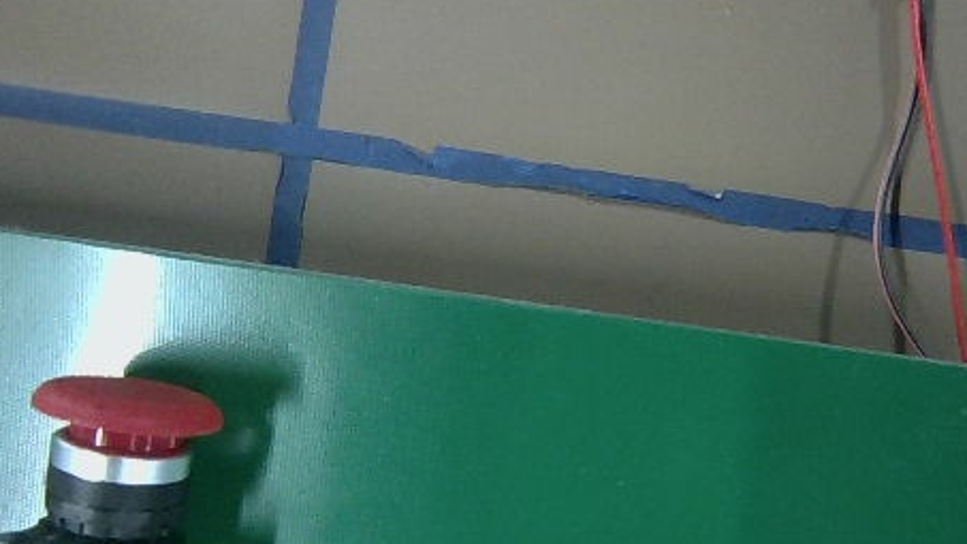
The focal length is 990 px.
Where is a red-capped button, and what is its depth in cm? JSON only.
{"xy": [118, 414], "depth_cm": 21.4}
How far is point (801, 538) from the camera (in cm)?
23.8
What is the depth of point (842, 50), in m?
0.302
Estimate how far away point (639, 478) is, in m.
0.238
